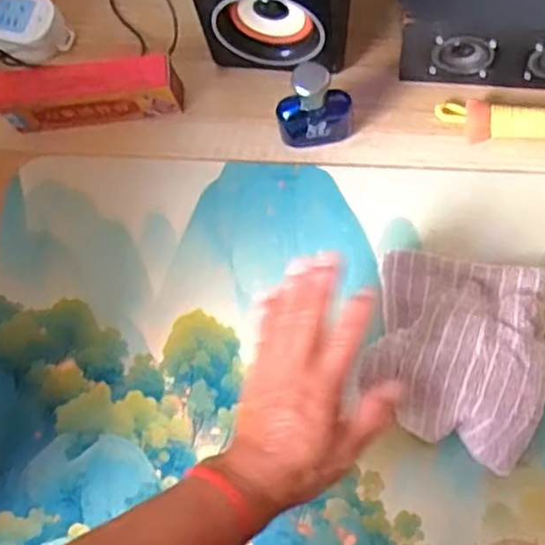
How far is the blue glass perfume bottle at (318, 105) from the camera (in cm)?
55.2
